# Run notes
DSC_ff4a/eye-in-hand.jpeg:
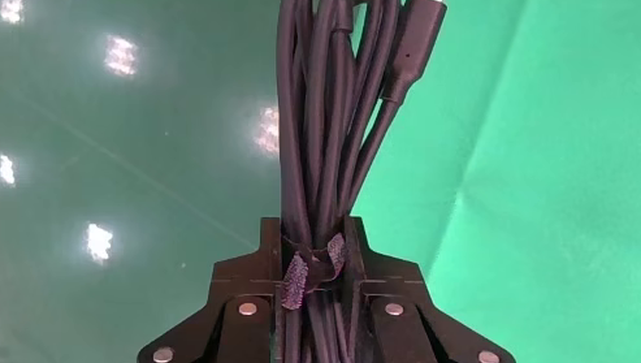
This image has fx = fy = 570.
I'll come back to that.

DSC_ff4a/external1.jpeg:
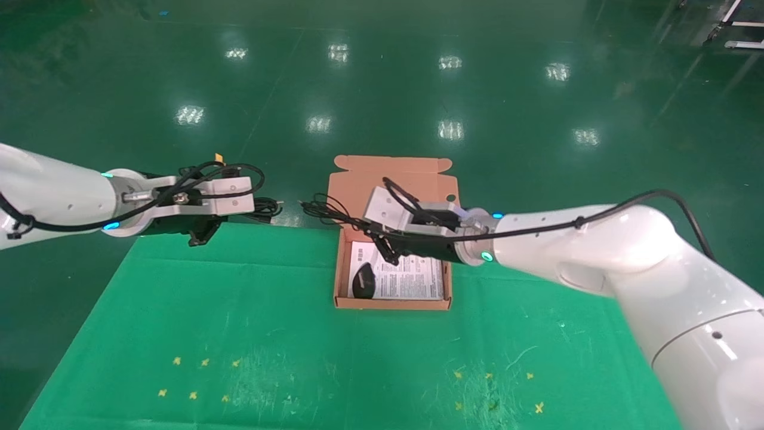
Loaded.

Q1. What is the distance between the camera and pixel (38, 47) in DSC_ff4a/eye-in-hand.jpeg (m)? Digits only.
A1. 0.649

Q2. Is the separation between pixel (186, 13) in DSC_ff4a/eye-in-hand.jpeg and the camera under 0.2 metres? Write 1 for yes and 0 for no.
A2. 0

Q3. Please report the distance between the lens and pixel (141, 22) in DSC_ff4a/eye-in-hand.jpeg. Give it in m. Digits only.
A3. 0.544

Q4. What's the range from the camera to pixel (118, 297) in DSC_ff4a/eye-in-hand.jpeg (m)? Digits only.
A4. 0.646

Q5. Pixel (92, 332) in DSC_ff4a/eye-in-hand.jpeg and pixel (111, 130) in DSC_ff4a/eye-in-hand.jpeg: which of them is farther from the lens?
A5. pixel (92, 332) in DSC_ff4a/eye-in-hand.jpeg

